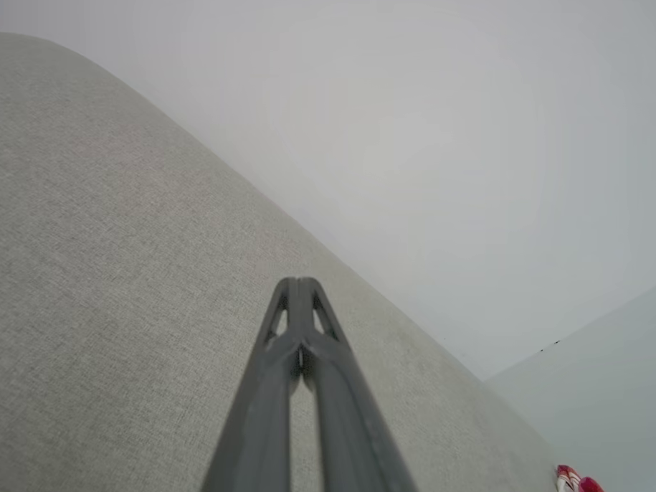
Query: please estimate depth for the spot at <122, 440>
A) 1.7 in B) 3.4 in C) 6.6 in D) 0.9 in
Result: C
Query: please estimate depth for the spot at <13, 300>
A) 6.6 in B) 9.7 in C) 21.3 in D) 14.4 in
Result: A
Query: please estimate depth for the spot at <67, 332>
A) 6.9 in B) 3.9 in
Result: A
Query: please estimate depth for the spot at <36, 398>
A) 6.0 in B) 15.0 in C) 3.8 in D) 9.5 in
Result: A
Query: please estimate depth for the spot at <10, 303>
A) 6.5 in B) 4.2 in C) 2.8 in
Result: A
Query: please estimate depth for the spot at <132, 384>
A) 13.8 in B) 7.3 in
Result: B
